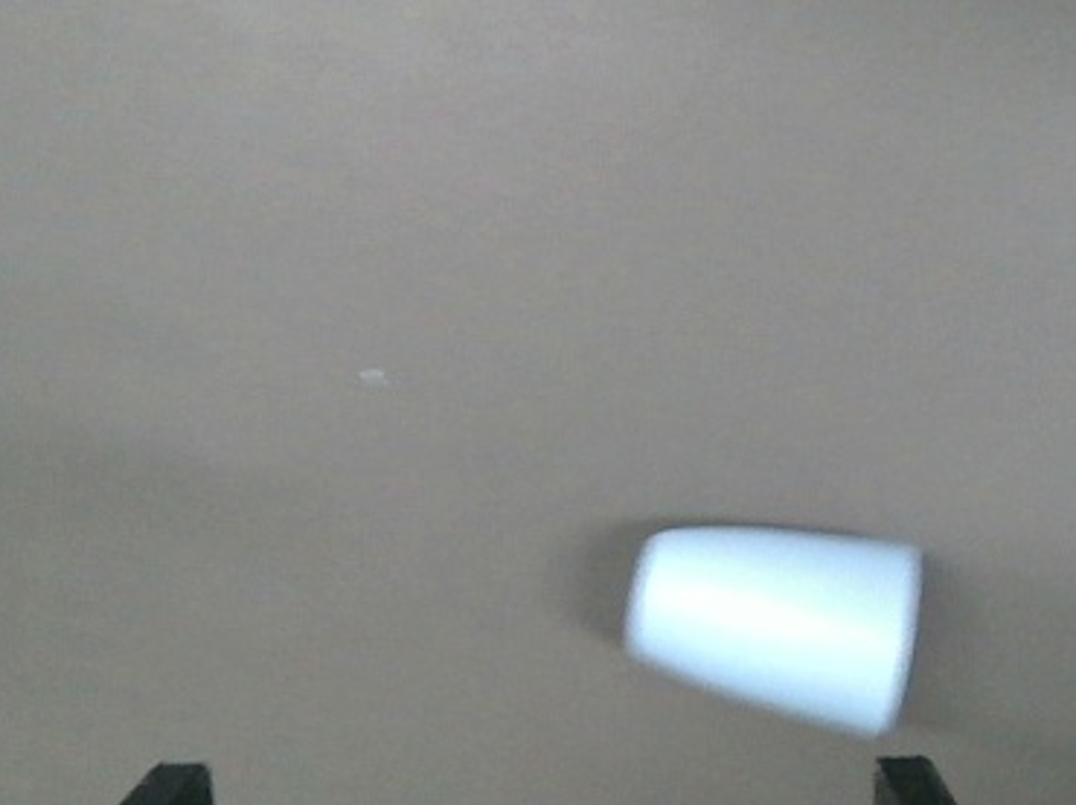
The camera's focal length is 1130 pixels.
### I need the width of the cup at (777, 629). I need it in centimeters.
Something like 7.5 centimeters.

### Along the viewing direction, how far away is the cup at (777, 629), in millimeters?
Roughly 447 millimeters from the viewpoint.

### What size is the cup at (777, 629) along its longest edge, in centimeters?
About 11.4 centimeters, I think.

